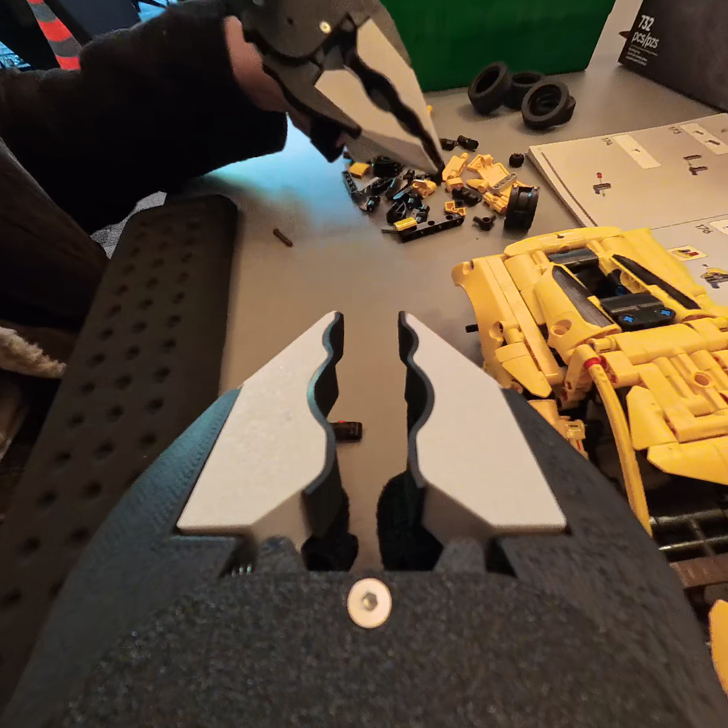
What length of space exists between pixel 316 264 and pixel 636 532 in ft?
0.882

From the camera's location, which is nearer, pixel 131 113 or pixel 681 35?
pixel 131 113

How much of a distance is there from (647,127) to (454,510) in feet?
1.501

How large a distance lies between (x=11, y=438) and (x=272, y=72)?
31.4 centimetres

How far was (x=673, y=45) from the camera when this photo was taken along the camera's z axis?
0.351 m

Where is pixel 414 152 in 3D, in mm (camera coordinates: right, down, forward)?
(38, -154, 258)

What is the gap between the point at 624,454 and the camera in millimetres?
124

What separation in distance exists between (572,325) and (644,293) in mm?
40

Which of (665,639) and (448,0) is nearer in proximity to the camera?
(665,639)

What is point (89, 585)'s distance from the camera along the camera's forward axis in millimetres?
58

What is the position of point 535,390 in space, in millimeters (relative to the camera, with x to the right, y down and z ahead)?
(77, 12, 158)

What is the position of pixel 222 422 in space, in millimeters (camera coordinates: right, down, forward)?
(-32, 13, 86)

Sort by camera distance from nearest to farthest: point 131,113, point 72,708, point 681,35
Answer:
point 72,708, point 131,113, point 681,35

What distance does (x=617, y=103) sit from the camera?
1.203 feet

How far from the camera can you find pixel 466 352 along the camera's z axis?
229 millimetres

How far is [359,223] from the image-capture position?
314mm

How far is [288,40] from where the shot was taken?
8.92 inches

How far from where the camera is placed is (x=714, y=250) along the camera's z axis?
23.1 centimetres

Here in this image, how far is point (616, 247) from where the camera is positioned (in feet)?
0.635

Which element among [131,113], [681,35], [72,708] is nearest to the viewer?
[72,708]

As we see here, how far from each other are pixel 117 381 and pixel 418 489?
0.736 ft

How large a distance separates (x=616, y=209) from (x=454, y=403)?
290mm
